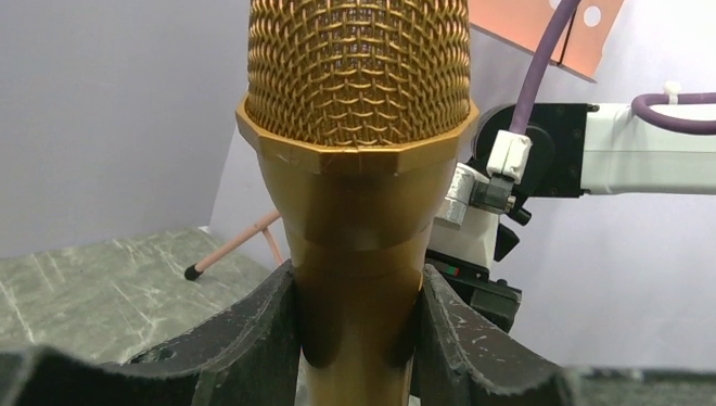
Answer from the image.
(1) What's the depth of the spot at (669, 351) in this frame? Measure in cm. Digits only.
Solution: 59.1
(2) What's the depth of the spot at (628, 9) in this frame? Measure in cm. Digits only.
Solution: 56.3
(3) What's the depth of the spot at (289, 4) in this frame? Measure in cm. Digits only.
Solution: 8.4
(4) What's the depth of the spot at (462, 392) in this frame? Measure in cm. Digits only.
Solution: 6.5
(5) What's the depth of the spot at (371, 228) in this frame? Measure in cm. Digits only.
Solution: 9.8
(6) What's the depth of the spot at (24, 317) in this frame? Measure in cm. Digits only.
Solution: 50.9
